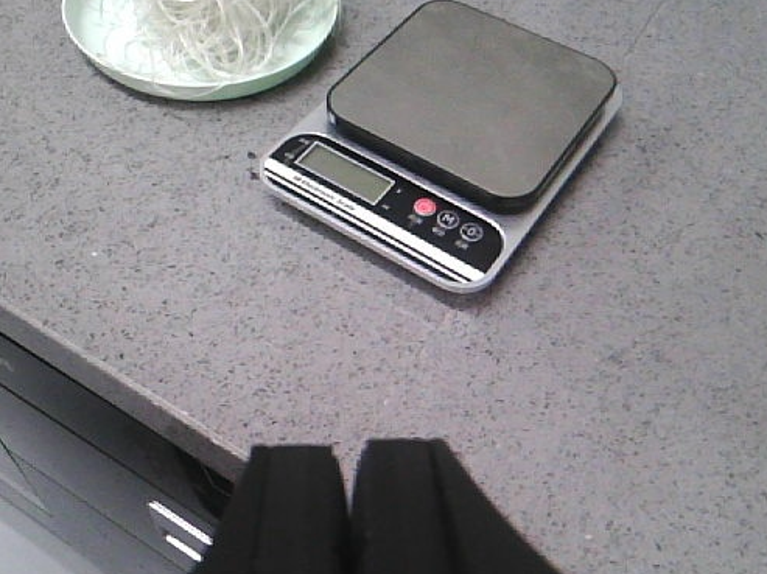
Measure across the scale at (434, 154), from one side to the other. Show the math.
Real size ≈ 14.1 cm
Edge pixels: (355, 66), (545, 207)
Size in pixels = sqrt((545 - 355)^2 + (207 - 66)^2) = 237 px
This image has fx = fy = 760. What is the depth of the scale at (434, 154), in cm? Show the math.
Distance = focal length * real size / size in pixels = 760 * 14.1 / 237 = 45.2 cm
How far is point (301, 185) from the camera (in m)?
0.42
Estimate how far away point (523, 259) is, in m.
0.43
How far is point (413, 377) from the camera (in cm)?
37.8
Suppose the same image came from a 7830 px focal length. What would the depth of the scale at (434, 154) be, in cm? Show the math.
Distance = focal length * real size / size in pixels = 7830 * 14.1 / 237 = 465.8 cm
